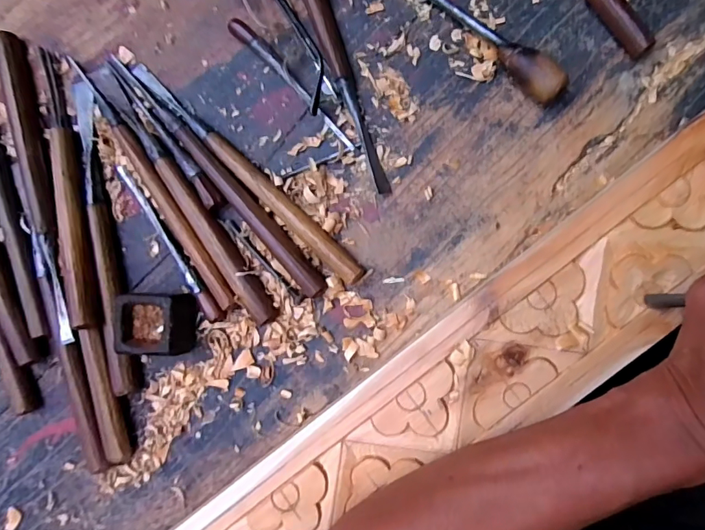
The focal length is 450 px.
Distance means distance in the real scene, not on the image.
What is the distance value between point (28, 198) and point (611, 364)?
458mm

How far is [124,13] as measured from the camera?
393 millimetres

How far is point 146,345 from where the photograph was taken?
1.225ft

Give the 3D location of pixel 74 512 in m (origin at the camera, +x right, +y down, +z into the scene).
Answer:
(-0.216, 0.196, 0.417)

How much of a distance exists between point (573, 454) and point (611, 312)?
0.094 metres

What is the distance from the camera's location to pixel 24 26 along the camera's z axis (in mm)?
412

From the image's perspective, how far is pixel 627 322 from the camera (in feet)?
0.914

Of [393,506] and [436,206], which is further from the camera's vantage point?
[436,206]

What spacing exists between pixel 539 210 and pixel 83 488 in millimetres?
421

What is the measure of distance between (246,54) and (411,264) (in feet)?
0.696

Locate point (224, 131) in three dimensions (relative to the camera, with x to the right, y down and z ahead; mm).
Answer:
(-99, -108, 375)

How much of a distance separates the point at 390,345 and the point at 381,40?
23.4cm

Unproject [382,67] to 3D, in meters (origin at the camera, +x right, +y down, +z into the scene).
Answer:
(0.025, -0.153, 0.342)

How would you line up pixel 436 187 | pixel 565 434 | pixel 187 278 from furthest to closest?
1. pixel 187 278
2. pixel 436 187
3. pixel 565 434

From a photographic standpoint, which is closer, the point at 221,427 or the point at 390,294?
the point at 390,294

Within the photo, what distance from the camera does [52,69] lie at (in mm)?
405

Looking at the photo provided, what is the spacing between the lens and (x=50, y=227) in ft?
1.279

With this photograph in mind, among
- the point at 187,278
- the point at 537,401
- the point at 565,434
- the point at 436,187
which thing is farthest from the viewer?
the point at 187,278

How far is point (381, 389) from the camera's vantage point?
0.320 metres

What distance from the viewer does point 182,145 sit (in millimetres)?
375

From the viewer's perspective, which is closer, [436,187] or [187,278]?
[436,187]

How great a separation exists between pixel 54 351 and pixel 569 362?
39.7cm

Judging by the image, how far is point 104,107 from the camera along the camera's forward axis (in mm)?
394
